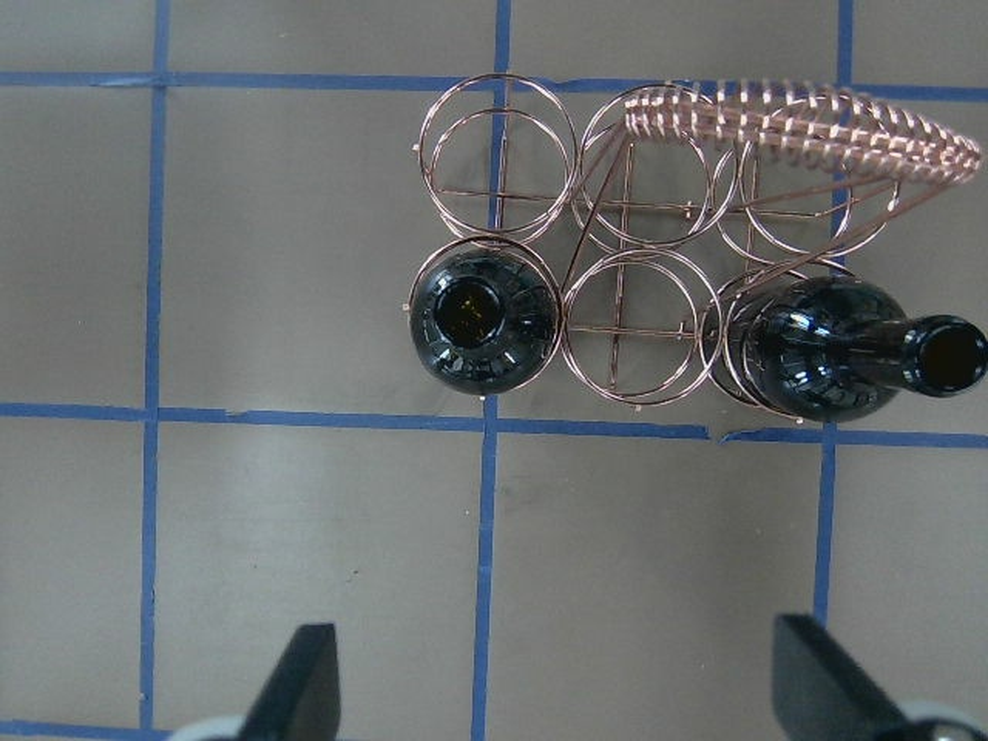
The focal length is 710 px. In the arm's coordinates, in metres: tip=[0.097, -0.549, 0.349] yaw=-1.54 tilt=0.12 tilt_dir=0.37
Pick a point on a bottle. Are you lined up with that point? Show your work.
Bottle: at (825, 348)
Where the gripper would land: (536, 462)
Error right in the image ≈ 0.128 m
Error up in the image ≈ 0.069 m
Image right, in the arm's axes = (cos(yaw), sin(yaw)) = (cos(-1.54), sin(-1.54)) = (0.031, -1.000)
Image up, in the arm's axes = (-sin(yaw), cos(yaw)) = (1.000, 0.031)
Move = error right · image right + error up · image up = 0.128 · (0.031, -1.000) + 0.069 · (1.000, 0.031) = (0.073, -0.126) m
New position = tip + move = (0.097, -0.549) + (0.073, -0.126) = (0.170, -0.675) m
Distance to move = √(0.073² + (-0.126)²) = 0.146 m
Lined up (within 0.02 m)? 0.146 ≥ 0.02, so no
